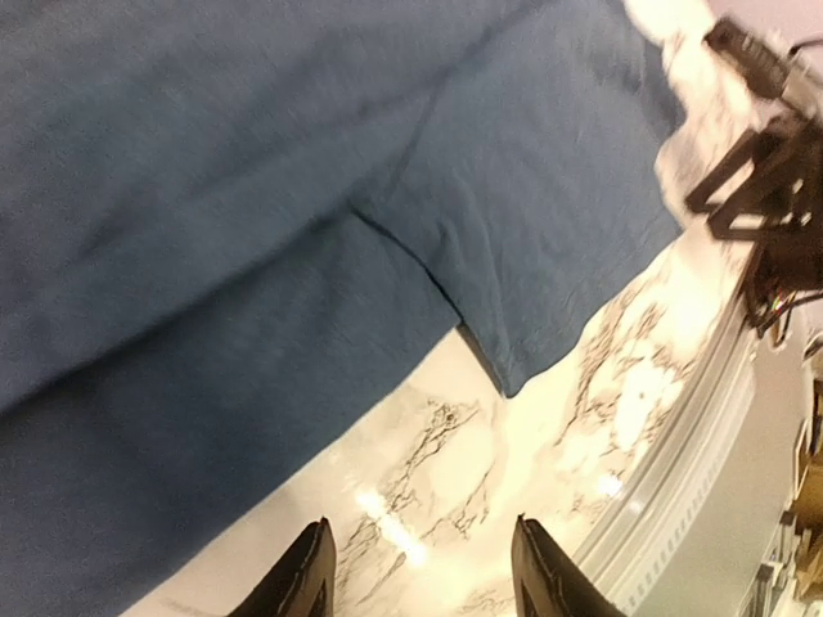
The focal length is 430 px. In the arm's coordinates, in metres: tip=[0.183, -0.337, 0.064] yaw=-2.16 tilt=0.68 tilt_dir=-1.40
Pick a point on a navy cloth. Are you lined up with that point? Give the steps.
Navy cloth: at (261, 198)
Spot straight below the gripper: (342, 475)
Offset right in the image ≈ -0.026 m
Offset up in the image ≈ 0.092 m
Image right, in the arm's axes = (cos(yaw), sin(yaw)) = (cos(-2.16), sin(-2.16)) = (-0.556, -0.831)
Image up, in the arm's axes = (-sin(yaw), cos(yaw)) = (0.831, -0.556)
Move = offset right · image right + offset up · image up = -0.026 · (-0.556, -0.831) + 0.092 · (0.831, -0.556) = (0.091, -0.030) m
Target = tip + move = (0.183, -0.337) + (0.091, -0.030) = (0.274, -0.367) m
Distance to move = √(0.091² + (-0.030)²) = 0.096 m
Lined up (within 0.02 m)? 0.096 ≥ 0.02, so no
